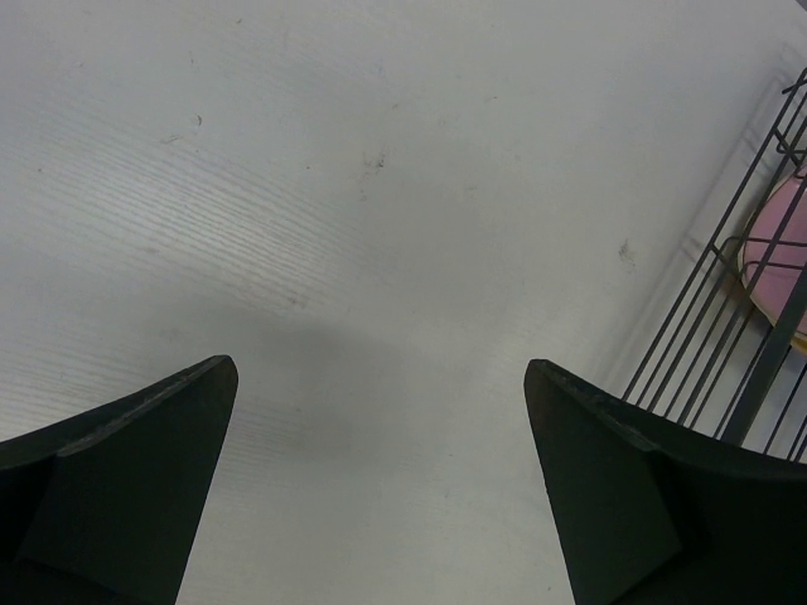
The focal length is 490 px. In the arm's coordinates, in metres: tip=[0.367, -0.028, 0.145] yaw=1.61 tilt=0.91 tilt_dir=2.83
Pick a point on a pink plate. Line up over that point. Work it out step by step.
Pink plate: pixel (784, 253)
Spot straight below the gripper: (293, 332)
Error right in the picture ~ 0.364 m
Error up in the picture ~ 0.051 m
Picture right, in the arm's axes = (cos(yaw), sin(yaw)) = (cos(1.61), sin(1.61)) = (-0.039, 0.999)
Picture up, in the arm's axes = (-sin(yaw), cos(yaw)) = (-0.999, -0.039)
Move = error right * picture right + error up * picture up = 0.364 * (-0.039, 0.999) + 0.051 * (-0.999, -0.039) = (-0.065, 0.362) m
Target = tip + move = (0.367, -0.028) + (-0.065, 0.362) = (0.302, 0.334) m
Distance to move = sqrt((-0.065)**2 + 0.362**2) = 0.368 m
Lined up to begin with (within 0.02 m)? 0.368 >= 0.02, so no
